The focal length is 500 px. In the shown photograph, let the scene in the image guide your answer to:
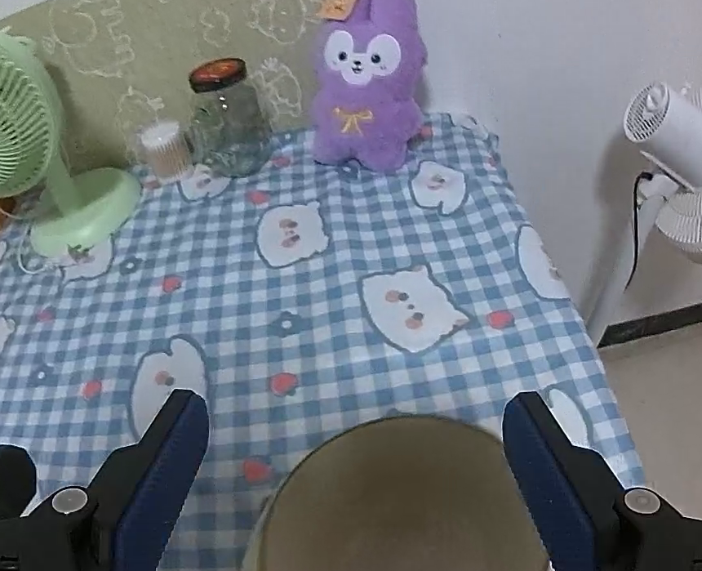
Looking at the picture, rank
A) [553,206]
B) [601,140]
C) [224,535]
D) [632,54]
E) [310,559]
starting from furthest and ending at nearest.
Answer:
[553,206] → [601,140] → [632,54] → [224,535] → [310,559]

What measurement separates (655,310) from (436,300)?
999 mm

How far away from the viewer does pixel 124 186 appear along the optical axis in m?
0.617

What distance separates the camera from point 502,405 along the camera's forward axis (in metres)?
0.370

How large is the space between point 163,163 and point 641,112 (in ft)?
2.109

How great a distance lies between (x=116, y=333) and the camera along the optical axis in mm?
463

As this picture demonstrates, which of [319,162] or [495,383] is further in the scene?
[319,162]

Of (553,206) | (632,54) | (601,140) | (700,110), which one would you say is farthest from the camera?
(553,206)

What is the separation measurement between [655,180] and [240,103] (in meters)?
0.570

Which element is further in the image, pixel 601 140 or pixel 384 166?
pixel 601 140

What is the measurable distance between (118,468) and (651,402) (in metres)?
1.310

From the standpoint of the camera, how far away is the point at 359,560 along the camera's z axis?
0.209m

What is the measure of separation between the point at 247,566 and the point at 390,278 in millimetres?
292

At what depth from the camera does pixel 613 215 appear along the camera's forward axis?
2.848ft

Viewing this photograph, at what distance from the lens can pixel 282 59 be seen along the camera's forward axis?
60.8 cm

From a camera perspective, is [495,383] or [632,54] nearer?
[495,383]

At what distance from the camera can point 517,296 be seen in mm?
443

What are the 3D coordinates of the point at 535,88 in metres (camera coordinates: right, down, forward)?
(0.273, -0.289, 0.669)

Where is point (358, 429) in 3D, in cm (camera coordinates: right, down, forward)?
(0.4, 7.0, 23.9)

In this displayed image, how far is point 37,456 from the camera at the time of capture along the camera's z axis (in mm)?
370

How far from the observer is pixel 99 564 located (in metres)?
0.065

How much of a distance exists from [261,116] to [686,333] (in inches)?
49.95

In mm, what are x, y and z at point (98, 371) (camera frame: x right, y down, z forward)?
(-240, 83, 431)
